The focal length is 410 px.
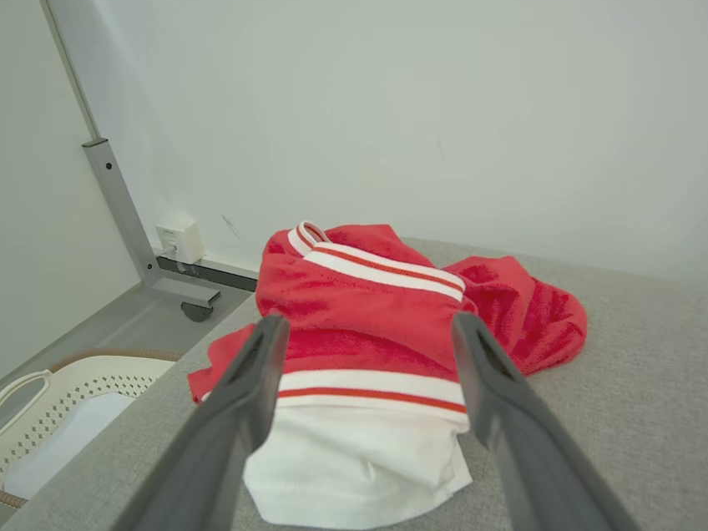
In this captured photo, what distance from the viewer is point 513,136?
54.4 centimetres

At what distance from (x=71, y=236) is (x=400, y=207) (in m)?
0.590

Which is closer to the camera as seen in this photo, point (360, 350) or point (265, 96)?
point (360, 350)

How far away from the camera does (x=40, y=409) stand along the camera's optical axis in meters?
0.586

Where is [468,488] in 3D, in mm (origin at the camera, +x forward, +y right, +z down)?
(181, 50, 98)

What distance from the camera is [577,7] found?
447 millimetres

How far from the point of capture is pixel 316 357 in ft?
0.603

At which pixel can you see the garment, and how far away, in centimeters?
[369, 366], 18.0 centimeters

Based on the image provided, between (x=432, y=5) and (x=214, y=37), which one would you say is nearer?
(x=432, y=5)

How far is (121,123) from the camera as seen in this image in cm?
86.7

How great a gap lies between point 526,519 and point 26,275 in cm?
85.3

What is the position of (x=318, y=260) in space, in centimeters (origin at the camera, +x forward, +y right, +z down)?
(21.4, -1.8, -0.3)

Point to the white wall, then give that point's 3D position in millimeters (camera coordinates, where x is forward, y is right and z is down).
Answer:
[493,99], at (532, 181, -215)

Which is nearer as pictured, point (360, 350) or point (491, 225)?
point (360, 350)

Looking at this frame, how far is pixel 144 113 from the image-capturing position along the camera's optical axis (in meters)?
0.834

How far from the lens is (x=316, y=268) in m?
0.208

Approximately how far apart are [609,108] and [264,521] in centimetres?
54.1

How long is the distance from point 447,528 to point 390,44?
1.848 feet

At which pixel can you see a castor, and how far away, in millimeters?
(198, 311), 889 millimeters

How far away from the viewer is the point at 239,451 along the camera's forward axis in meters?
0.073
